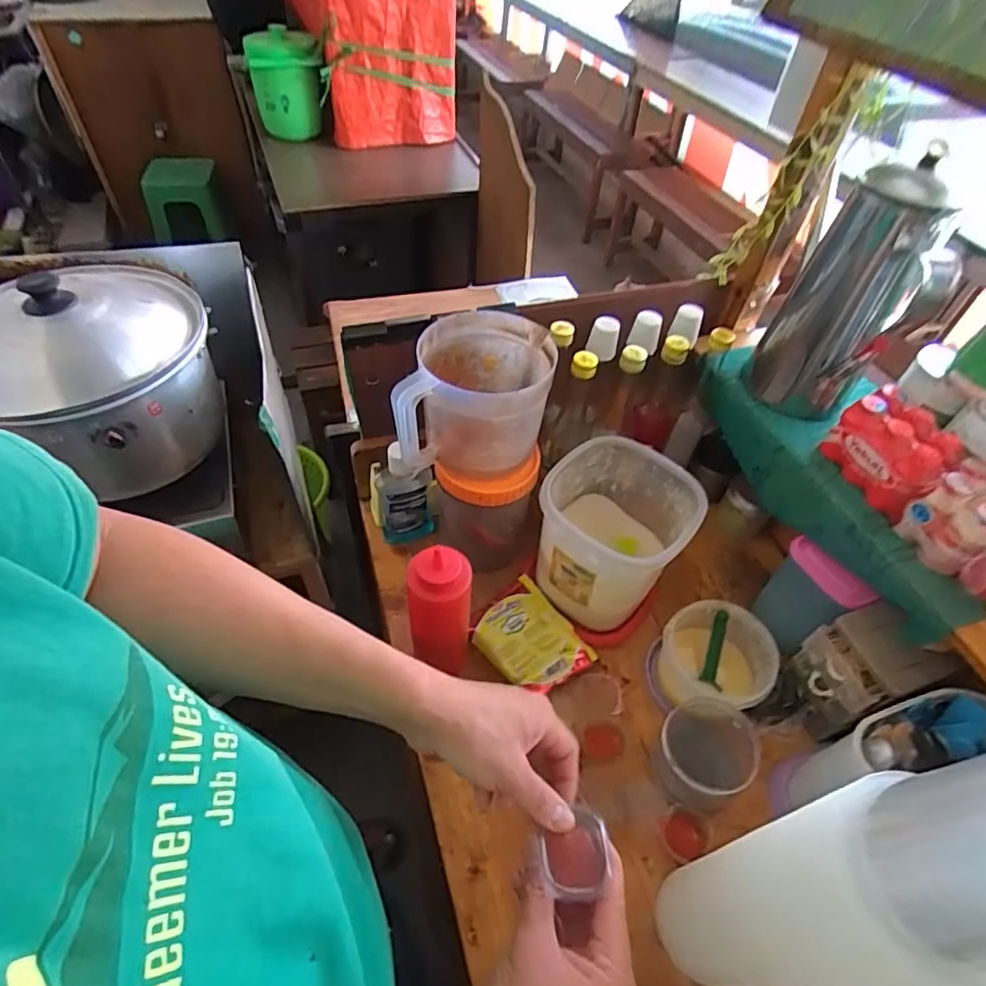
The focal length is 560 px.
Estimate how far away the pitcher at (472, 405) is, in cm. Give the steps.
Opposite edges: (390, 395), (549, 395)
Actual size parallel to the image plane: about 17.8 cm
Apparent size = 549 - 390 = 159 px
Distance from the camera = focal length * actual size / apparent size = 560 * 17.8 / 159 = 62.7 cm
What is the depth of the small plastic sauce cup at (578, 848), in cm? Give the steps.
Opposite edges: (576, 805), (576, 904)
Actual size parallel to the image plane: about 6.5 cm
Apparent size = 904 - 805 = 99 px
Distance from the camera = focal length * actual size / apparent size = 560 * 6.5 / 99 = 36.8 cm
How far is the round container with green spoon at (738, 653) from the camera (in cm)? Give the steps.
Opposite edges: (653, 660), (781, 660)
Actual size parallel to the image plane: about 14.7 cm
Apparent size = 781 - 653 = 128 px
Distance from the camera = focal length * actual size / apparent size = 560 * 14.7 / 128 = 64.3 cm
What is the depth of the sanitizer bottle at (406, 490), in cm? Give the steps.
Opposite edges: (394, 441), (402, 545)
Actual size parallel to the image plane: about 13.7 cm
Apparent size = sqrt((402 - 394)^2 + (545 - 441)^2) = 104 px
Distance from the camera = focal length * actual size / apparent size = 560 * 13.7 / 104 = 73.8 cm
